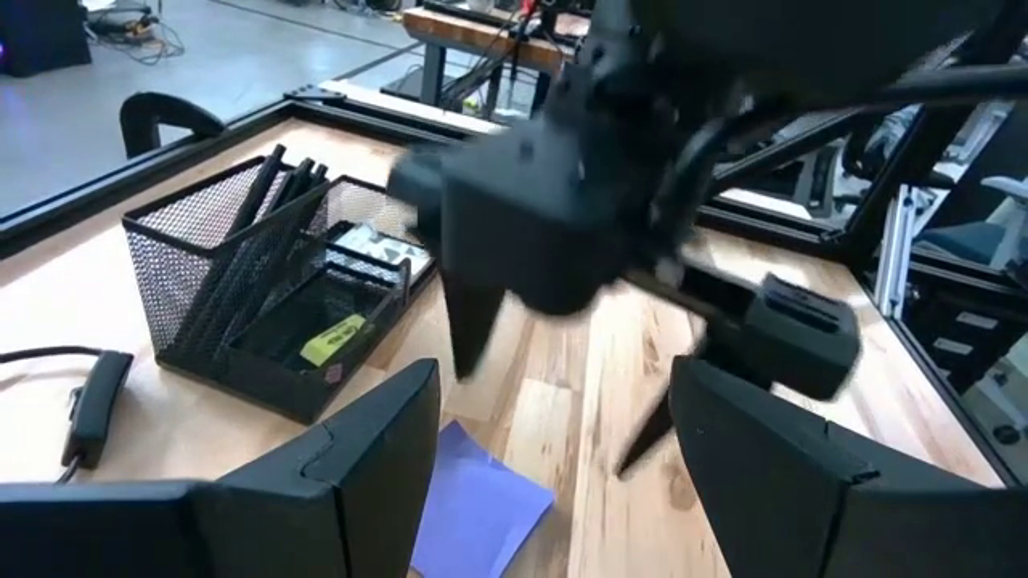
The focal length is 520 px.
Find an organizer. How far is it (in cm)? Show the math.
Position in the image: (244, 291)
Endpoints: (124, 217), (392, 325)
Size in the image = sqrt((392 - 124)^2 + (325 - 217)^2) = 289 px
Physical size: about 16.8 cm
Depth = focal length * physical size / size in the image = 520 * 16.8 / 289 = 30.2 cm
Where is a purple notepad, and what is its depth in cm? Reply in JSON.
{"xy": [487, 504], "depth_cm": 28.4}
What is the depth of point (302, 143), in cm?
60.7
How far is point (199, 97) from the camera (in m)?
2.772
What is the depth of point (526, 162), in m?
0.150
